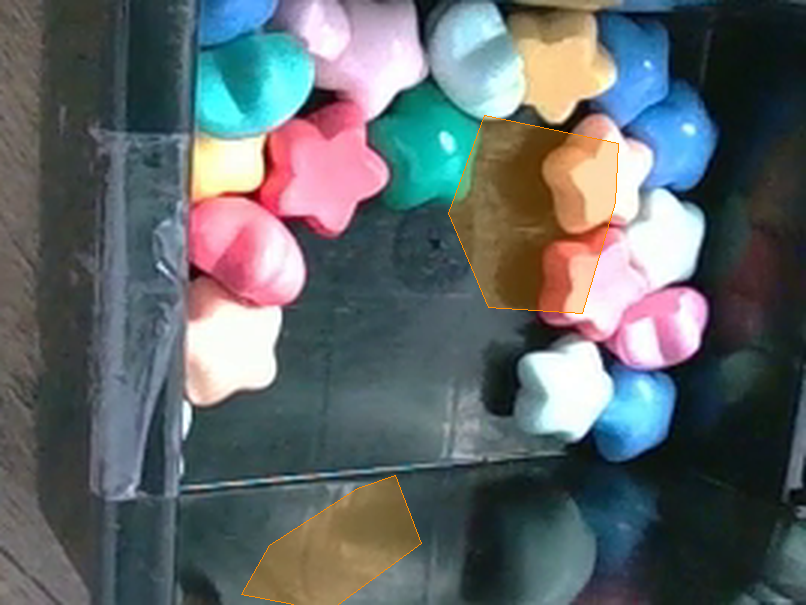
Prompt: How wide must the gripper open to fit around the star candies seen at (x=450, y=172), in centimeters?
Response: 2.1

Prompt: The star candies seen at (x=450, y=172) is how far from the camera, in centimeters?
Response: 22.2

